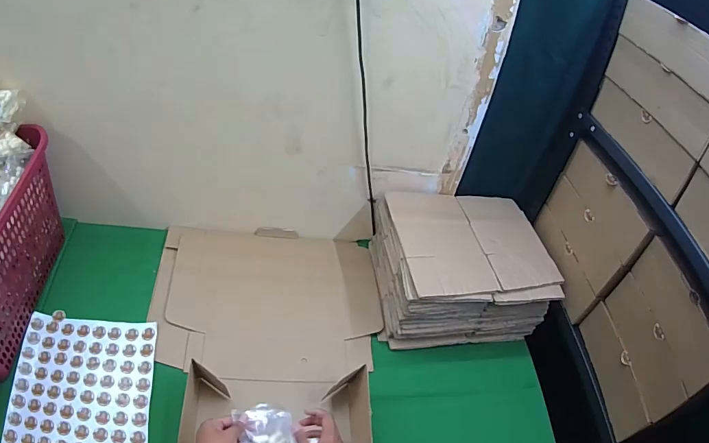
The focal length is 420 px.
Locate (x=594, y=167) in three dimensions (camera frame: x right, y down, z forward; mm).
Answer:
(548, -113, 831)

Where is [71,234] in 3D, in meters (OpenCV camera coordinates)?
(-0.702, 0.036, 0.882)

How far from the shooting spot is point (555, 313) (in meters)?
0.92

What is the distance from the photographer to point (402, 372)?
852 mm

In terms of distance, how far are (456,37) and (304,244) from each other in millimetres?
623

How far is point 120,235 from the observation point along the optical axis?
936 mm

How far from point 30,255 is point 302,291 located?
615 mm

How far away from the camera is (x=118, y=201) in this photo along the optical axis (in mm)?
923

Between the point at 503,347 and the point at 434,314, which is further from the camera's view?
the point at 503,347

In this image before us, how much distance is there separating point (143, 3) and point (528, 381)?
1131 millimetres

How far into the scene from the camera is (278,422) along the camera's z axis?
0.60m

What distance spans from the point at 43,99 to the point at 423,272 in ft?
2.94

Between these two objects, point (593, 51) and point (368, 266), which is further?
point (368, 266)

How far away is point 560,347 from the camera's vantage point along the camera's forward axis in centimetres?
88.4

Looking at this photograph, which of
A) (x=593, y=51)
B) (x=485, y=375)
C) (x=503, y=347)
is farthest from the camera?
(x=503, y=347)

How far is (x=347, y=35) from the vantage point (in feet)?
2.39

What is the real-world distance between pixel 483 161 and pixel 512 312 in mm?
357

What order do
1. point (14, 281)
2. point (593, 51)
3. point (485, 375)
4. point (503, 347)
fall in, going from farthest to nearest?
point (503, 347) > point (485, 375) > point (593, 51) > point (14, 281)

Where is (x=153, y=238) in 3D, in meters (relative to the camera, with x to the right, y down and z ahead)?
(-0.495, 0.045, 0.960)

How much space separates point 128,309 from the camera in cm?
81.9

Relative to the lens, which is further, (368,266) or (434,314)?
(368,266)

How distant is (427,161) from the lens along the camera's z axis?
970mm

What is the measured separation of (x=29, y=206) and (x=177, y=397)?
492 mm
